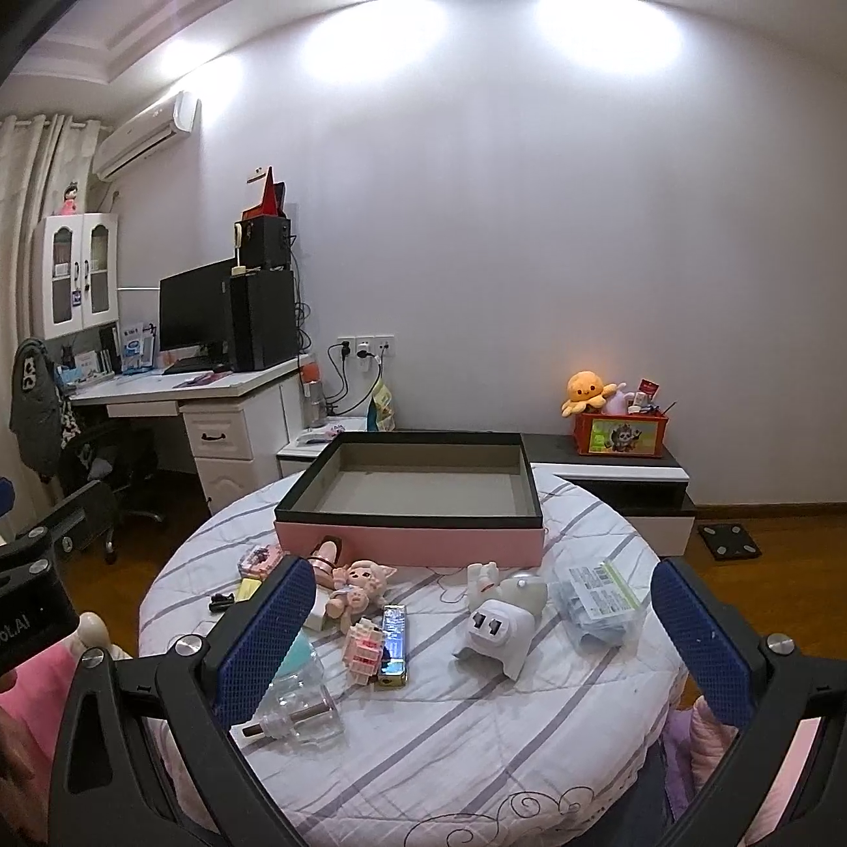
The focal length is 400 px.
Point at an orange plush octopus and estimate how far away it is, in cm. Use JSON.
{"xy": [587, 389], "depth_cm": 140.4}
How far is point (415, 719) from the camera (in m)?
0.232
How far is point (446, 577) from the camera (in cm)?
38.6
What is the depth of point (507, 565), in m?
0.401
